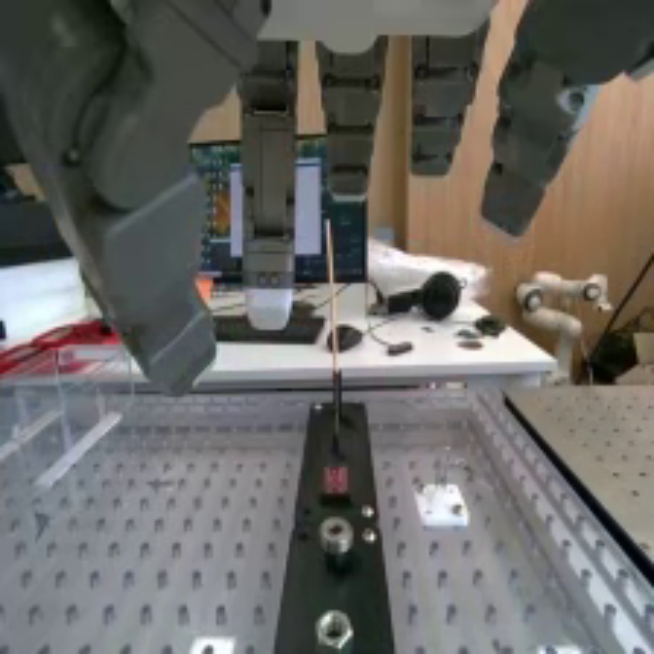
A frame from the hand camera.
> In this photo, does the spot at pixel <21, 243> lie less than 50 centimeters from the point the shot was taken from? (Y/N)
N
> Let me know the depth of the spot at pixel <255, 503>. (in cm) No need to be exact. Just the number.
35
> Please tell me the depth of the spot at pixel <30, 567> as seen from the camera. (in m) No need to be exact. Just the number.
0.30
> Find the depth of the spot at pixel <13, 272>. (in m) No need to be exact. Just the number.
1.15
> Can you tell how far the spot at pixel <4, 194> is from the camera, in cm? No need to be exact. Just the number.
128
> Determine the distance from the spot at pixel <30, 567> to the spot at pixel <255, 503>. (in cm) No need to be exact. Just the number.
17
